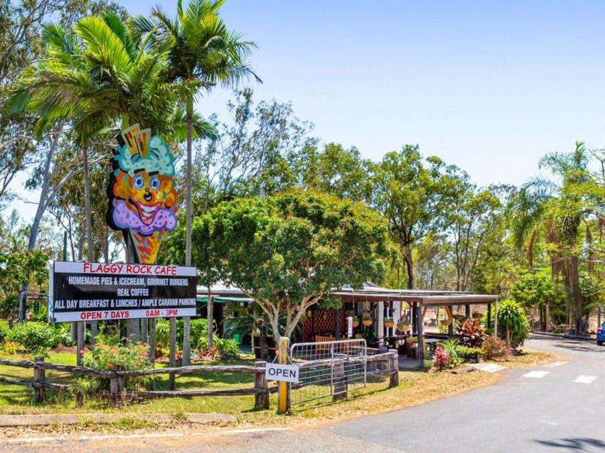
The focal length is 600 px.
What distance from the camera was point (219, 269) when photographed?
18.4 meters

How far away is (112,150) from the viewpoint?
108 ft

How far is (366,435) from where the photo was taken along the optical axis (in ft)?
32.0

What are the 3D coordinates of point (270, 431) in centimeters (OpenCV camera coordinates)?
(-53, 338, 982)

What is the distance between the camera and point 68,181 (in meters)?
36.9

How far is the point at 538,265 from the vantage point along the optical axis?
160ft

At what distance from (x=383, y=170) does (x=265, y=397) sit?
28.5 metres

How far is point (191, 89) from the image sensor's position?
655 inches

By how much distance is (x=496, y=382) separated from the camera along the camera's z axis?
1695cm

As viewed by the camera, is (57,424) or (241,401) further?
(241,401)

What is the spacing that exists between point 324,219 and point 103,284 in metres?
7.41

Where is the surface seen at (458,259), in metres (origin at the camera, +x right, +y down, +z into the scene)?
(13.87, 2.98, 53.98)

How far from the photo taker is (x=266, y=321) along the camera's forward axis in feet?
72.2

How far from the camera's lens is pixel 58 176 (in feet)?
123

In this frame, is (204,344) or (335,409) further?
(204,344)

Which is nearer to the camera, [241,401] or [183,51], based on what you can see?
[241,401]

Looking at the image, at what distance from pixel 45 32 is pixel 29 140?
1997cm

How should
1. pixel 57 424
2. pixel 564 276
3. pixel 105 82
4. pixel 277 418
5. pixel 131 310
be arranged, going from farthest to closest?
pixel 564 276
pixel 105 82
pixel 131 310
pixel 277 418
pixel 57 424

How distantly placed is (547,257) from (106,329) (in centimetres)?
3886

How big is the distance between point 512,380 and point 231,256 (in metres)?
8.84

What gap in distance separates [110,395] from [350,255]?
30.0 ft

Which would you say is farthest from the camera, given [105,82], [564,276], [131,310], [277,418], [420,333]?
[564,276]

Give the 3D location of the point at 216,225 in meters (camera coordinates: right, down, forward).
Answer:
(-2.64, -0.04, 18.03)
